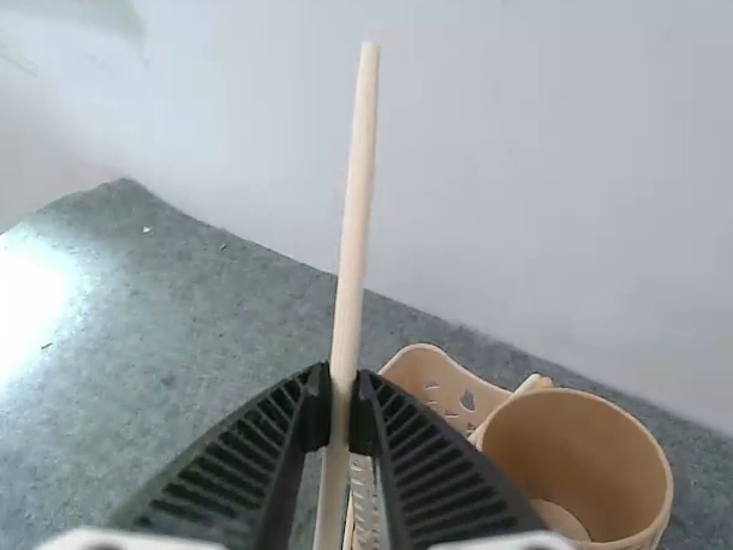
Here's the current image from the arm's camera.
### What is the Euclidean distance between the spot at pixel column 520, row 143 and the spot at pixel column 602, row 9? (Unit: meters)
0.097 m

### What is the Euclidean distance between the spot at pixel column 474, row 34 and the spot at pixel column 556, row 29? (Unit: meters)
0.052 m

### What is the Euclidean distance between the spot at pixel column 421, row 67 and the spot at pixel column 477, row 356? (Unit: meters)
0.253 m

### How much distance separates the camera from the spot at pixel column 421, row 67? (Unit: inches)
15.3 in

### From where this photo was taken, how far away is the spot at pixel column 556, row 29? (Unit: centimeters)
33.1 cm

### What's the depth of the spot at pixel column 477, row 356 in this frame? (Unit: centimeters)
49.6 cm

